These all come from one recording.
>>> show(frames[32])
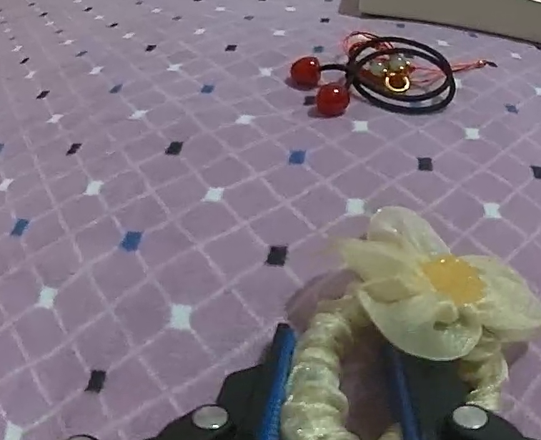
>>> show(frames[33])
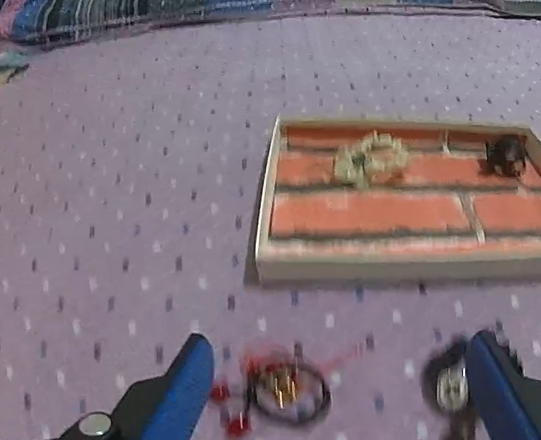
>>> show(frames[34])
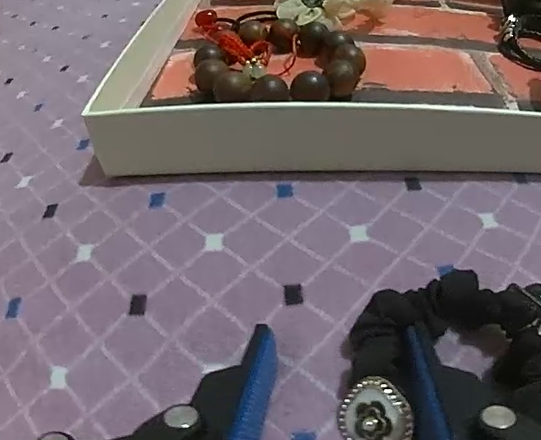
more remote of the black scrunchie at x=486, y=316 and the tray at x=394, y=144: the tray
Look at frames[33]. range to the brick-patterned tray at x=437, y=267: 0.33 m
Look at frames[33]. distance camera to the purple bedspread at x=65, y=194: 0.50 m
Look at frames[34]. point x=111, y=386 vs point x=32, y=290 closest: point x=111, y=386
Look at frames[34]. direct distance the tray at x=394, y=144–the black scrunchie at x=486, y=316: 0.08 m
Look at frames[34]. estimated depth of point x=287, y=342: 0.13 m
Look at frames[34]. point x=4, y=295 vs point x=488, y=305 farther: point x=4, y=295
